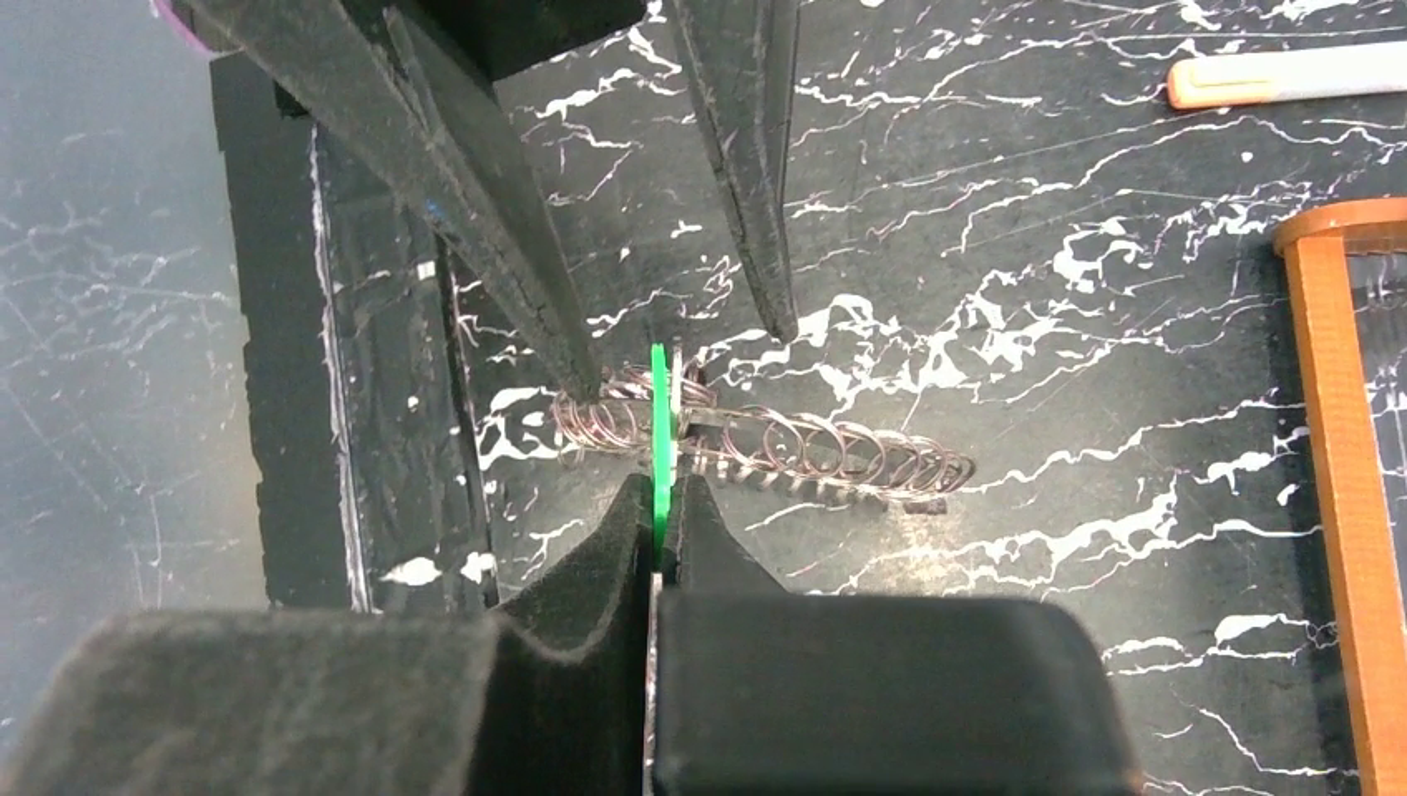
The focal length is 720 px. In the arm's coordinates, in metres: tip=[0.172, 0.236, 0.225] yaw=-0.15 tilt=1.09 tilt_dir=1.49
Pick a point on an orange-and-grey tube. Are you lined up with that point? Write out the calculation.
Orange-and-grey tube: pixel (1248, 78)
Where the gripper would land if lowered vertically: (741, 532)
Offset right in the picture ~ 0.251 m
Offset up in the picture ~ 0.211 m
Picture right, in the arm's axes = (cos(yaw), sin(yaw)) = (cos(-0.15), sin(-0.15)) = (0.989, -0.149)
Picture up, in the arm's axes = (-sin(yaw), cos(yaw)) = (0.149, 0.989)
Move = offset right * picture right + offset up * picture up = 0.251 * (0.989, -0.149) + 0.211 * (0.149, 0.989) = (0.280, 0.171) m
New position = tip + move = (0.172, 0.236) + (0.280, 0.171) = (0.452, 0.407) m
Length of the move = sqrt(0.280**2 + 0.171**2) = 0.328 m
Lined up (within 0.02 m)? 0.328 >= 0.02, so no
